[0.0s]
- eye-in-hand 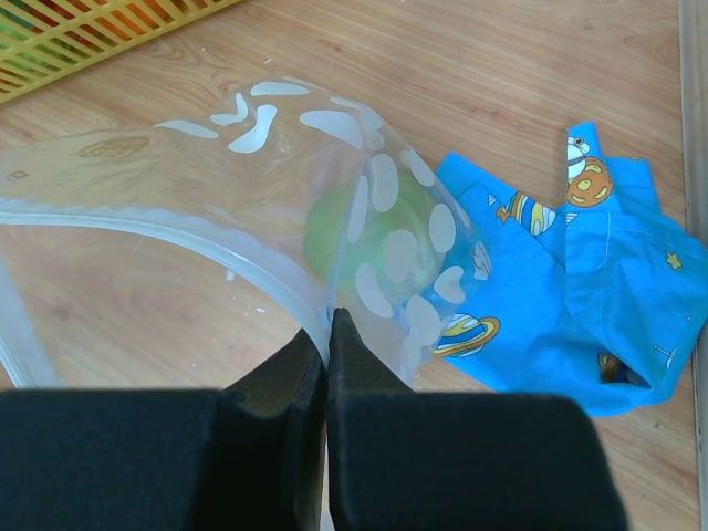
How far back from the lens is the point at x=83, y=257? 16.0 in
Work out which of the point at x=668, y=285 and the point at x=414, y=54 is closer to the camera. the point at x=668, y=285
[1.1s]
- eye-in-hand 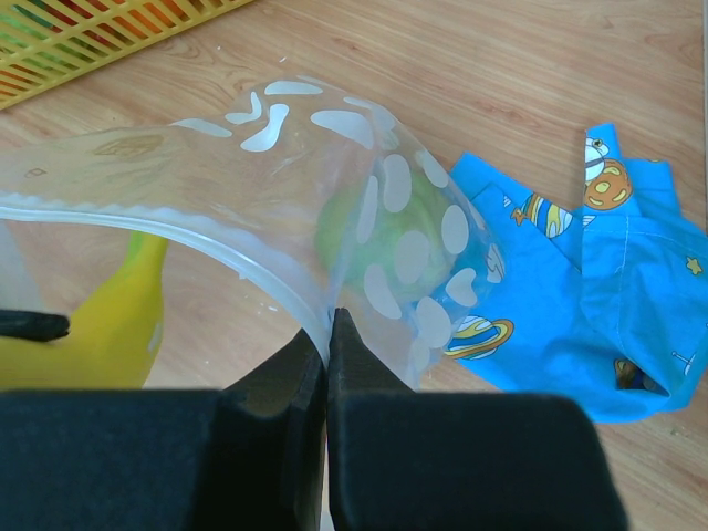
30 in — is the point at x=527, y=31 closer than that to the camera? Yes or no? yes
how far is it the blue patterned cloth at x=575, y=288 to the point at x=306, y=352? 10.9 in
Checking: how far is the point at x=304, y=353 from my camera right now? 4.0 in
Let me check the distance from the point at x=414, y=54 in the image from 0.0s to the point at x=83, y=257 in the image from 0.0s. 13.9 in
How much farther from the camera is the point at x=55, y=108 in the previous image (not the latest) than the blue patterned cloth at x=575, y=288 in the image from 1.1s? 4.1 in
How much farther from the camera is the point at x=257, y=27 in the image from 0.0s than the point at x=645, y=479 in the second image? 2.9 in
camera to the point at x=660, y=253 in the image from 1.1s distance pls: 10.6 in
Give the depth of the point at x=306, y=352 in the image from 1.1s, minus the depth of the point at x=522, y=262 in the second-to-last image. -8.9 in
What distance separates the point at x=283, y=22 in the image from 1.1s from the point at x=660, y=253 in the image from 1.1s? 13.7 in
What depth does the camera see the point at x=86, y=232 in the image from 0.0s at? 16.0 in
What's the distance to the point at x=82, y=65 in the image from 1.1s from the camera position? 15.6 in
